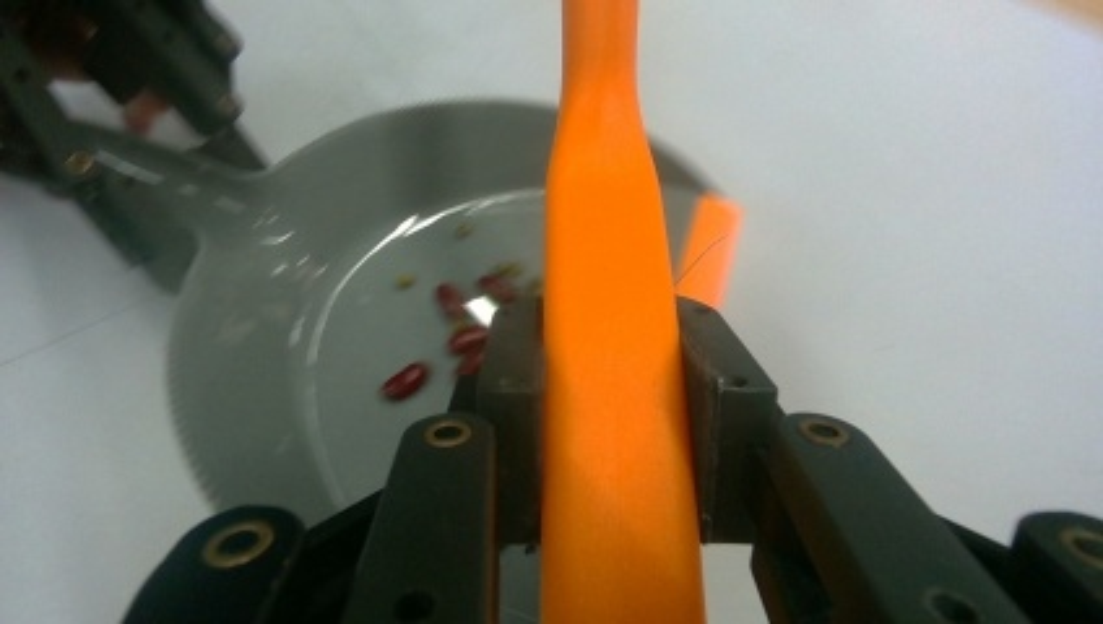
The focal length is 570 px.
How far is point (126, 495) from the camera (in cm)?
16.7
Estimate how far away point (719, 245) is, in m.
0.205
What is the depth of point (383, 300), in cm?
20.0
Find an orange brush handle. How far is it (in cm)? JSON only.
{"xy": [617, 539], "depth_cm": 7.4}
